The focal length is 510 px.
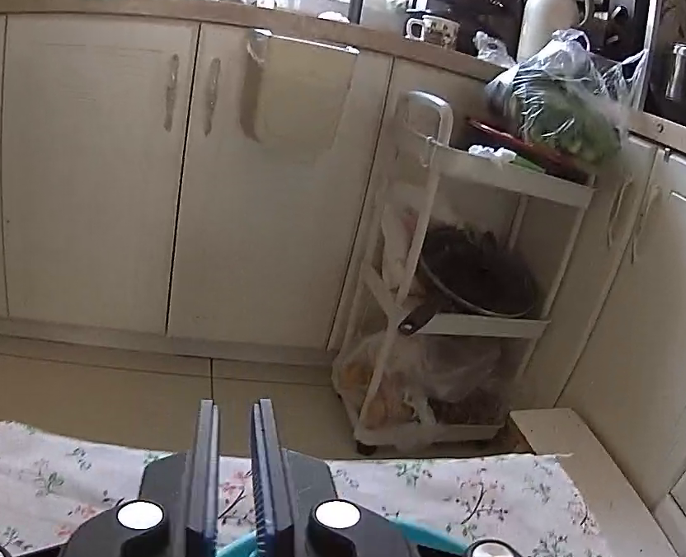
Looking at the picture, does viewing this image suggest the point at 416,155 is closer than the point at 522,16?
Yes

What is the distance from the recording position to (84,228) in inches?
36.20

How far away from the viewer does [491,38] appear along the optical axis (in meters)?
1.090

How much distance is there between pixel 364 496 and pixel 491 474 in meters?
0.128

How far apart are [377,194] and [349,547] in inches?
38.91

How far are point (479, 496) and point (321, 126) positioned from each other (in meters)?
0.647

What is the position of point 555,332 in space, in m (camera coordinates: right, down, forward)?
(0.440, 0.105, 0.974)

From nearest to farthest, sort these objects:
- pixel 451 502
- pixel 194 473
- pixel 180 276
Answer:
pixel 194 473 → pixel 451 502 → pixel 180 276

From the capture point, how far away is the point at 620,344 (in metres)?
0.806

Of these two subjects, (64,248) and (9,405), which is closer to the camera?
(9,405)

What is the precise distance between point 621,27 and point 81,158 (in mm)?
1227

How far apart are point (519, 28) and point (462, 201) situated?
0.562 meters

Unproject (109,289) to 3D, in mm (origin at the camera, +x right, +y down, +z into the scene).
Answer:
(-492, 23, 996)

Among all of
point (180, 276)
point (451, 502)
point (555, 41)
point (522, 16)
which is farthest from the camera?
point (522, 16)

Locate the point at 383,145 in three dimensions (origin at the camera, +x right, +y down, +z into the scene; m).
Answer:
(0.088, -0.263, 0.991)

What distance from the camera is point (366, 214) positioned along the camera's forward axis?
1053 mm

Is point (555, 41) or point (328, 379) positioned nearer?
point (555, 41)

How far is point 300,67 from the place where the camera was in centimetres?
76.6

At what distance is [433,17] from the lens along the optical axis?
3.595 ft

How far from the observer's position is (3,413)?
80.9 centimetres

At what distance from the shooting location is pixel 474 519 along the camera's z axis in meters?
0.366

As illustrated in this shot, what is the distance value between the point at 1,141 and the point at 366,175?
73.2cm

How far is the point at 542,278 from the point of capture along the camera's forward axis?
1.016m
